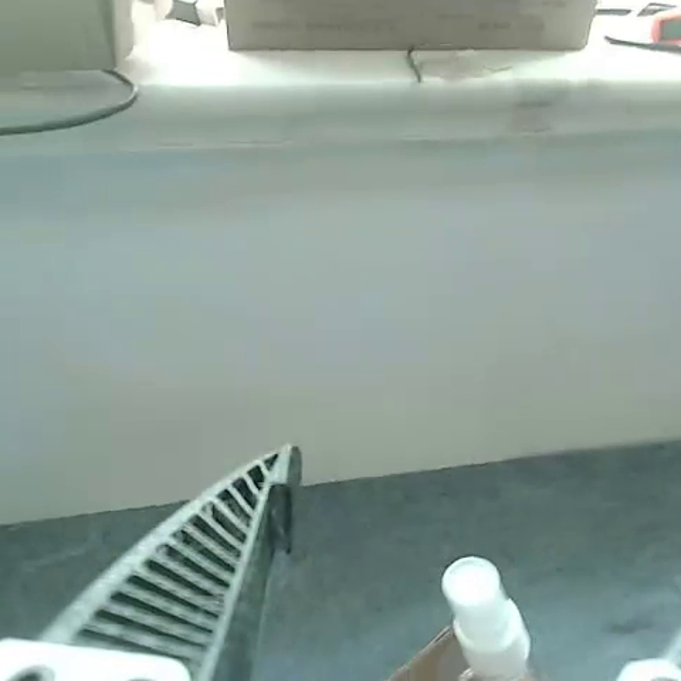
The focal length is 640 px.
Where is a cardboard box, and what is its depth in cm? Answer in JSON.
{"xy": [260, 24], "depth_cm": 31.1}
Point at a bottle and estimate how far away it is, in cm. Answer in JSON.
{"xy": [490, 630], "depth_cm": 19.9}
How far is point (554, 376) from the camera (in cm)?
41.5
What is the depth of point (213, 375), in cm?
37.9
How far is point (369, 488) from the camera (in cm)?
43.6
